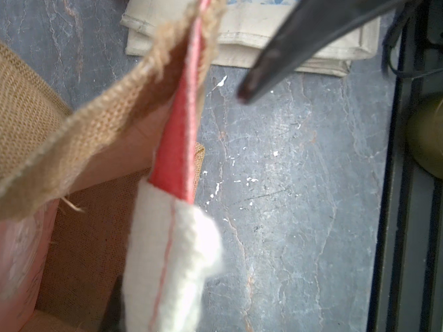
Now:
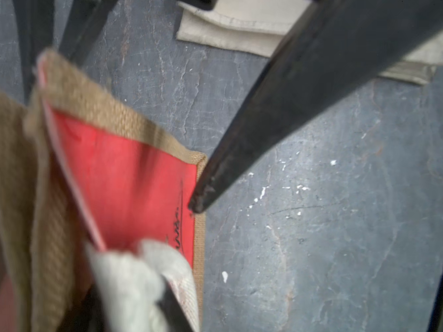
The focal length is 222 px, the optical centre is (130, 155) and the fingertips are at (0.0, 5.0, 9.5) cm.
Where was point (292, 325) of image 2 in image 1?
[256, 309]
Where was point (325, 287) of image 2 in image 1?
[280, 268]
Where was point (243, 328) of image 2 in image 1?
[212, 318]
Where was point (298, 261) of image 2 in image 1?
[255, 247]
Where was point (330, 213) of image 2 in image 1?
[278, 200]
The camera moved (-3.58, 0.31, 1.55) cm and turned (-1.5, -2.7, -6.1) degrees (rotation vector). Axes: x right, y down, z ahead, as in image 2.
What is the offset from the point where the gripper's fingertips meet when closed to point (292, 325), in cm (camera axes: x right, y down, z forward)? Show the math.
Same point in image 1: (256, 309)
Lens distortion: small
Without the rotation = (256, 309) rotated by (1.5, 2.7, 6.1) degrees = (251, 318)
Parallax in x = 251 - 292 = -41 px
Pixels from centre = 251 - 130 = 121 px
Depth = (focal length * move right - pixels from centre * move ahead) / parallax = (222 * (-3.58) - 121 * 1.55) / (-41) = (-794.76 - 187.55) / (-41) = -982.31 / (-41) = 24.0 cm
Right of the camera ~ 17.6 cm
Down from the camera ~ 17.2 cm
Offset = (right, down, depth) - fingertips = (17.6, 17.2, 24.0) - (0.0, 5.0, 9.5) = (17.6, 12.2, 14.5) cm
Between the fingers? no
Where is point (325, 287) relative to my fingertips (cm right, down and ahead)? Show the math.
Same point in image 1: (280, 268)
Lens distortion: small
Without the rotation = (280, 268) rotated by (1.5, 2.7, 6.1) degrees = (280, 280)
Parallax in x = 280 - 325 = -45 px
Pixels from centre = 280 - 130 = 150 px
Depth = (focal length * move right - pixels from centre * move ahead) / parallax = (222 * (-3.58) - 150 * 1.55) / (-45) = (-794.76 - 232.5) / (-45) = -1027.26 / (-45) = 22.8 cm
Right of the camera ~ 20.0 cm
Down from the camera ~ 12.6 cm
Offset = (right, down, depth) - fingertips = (20.0, 12.6, 22.8) - (0.0, 5.0, 9.5) = (20.0, 7.6, 13.3) cm
Between the fingers? no
